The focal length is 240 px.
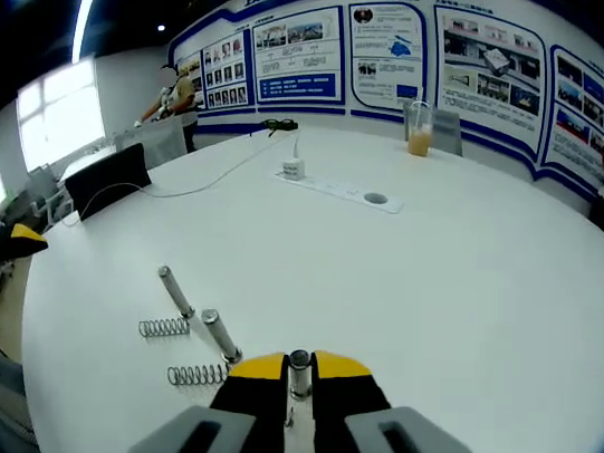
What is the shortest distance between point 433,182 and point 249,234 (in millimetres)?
415

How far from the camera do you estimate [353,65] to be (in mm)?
1742

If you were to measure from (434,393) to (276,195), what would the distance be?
0.365 meters

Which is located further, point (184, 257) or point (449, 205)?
point (449, 205)

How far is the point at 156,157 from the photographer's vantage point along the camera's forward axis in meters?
1.178

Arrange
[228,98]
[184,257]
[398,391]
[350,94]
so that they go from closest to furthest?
[398,391] → [184,257] → [350,94] → [228,98]

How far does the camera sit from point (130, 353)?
15.1cm

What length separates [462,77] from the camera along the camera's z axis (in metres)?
1.225

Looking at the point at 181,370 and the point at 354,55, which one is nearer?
the point at 181,370

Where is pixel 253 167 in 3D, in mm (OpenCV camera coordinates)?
(-115, -142, 546)

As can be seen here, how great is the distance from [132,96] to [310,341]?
4972 millimetres

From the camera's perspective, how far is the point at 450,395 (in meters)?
0.117

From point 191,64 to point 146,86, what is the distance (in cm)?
113.3

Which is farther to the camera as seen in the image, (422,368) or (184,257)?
(184,257)

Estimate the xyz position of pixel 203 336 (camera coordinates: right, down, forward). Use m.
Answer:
(-0.087, 0.096, 0.177)

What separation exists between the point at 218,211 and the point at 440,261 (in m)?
0.335

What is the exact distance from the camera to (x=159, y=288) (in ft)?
0.734

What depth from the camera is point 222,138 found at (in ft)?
11.157

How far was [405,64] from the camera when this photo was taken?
1462 millimetres

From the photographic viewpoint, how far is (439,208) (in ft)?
1.191

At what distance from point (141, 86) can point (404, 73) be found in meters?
4.410

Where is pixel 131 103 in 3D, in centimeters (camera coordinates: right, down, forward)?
(-315.8, -237.8, 306.4)

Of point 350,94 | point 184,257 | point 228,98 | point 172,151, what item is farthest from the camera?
point 228,98
